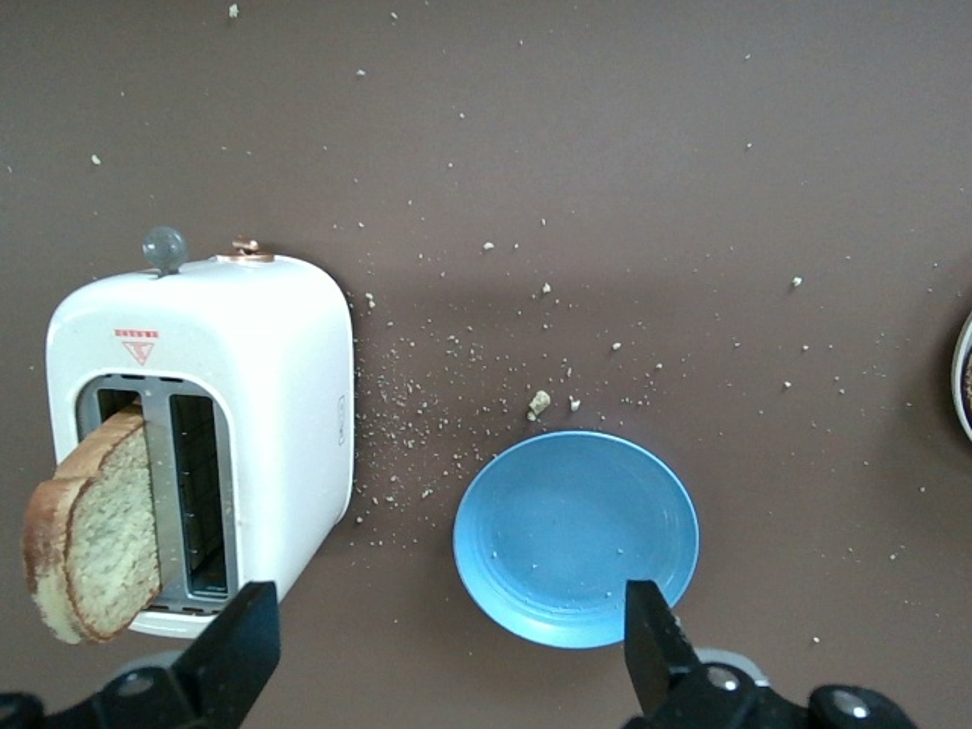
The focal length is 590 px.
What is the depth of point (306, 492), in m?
0.385
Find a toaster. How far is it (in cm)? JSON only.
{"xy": [274, 394], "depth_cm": 33.0}
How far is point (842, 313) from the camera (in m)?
0.439
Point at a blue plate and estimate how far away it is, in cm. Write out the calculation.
Location: (577, 530)
Edges: (477, 603), (672, 472)
Size in the image = √((672 − 477)² + (603 − 472)²) = 235 px
Physical size ≈ 19.7 cm
Depth = focal length × physical size ÷ size in the image = 590 × 19.7 ÷ 235 = 49.5 cm
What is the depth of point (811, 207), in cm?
42.1
